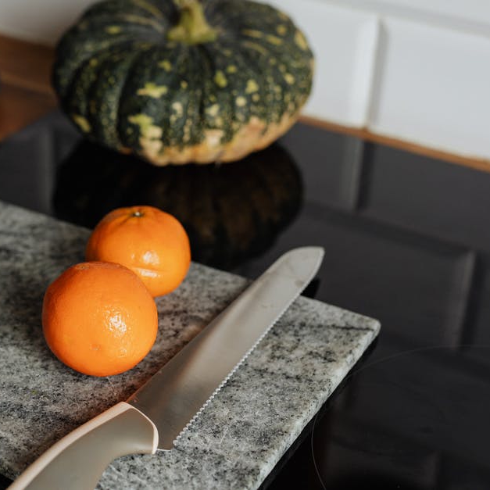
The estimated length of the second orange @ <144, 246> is 6.2 cm.
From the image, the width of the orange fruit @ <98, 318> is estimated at 6.8 cm.
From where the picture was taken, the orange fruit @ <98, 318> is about 84.4 cm away.
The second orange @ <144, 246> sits 90.9 cm from the camera.
